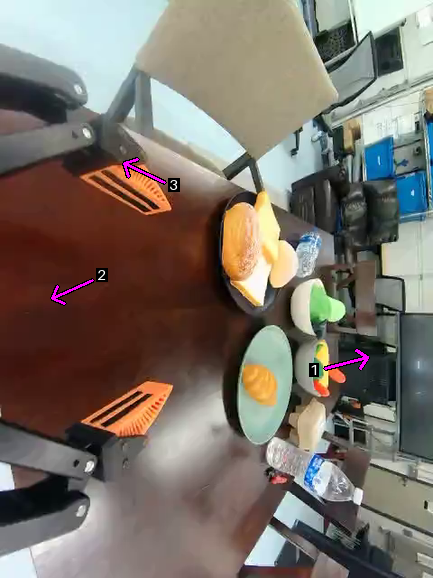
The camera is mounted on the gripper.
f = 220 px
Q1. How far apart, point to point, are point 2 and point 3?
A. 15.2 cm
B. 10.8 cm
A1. A

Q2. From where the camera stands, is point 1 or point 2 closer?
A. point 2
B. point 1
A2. A

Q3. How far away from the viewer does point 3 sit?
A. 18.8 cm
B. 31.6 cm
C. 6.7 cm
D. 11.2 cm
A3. D

